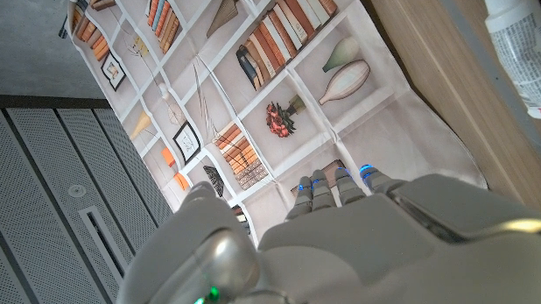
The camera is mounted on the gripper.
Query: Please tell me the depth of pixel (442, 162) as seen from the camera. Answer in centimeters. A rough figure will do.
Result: It's 39 cm away.
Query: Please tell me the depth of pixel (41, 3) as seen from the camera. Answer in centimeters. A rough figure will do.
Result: It's 83 cm away.
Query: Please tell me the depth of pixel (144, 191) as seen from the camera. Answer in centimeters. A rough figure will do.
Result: It's 133 cm away.
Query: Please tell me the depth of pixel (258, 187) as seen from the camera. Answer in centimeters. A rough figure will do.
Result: It's 60 cm away.
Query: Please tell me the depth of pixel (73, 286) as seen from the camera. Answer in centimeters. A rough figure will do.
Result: It's 88 cm away.
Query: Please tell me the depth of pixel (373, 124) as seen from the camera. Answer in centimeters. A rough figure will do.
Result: It's 46 cm away.
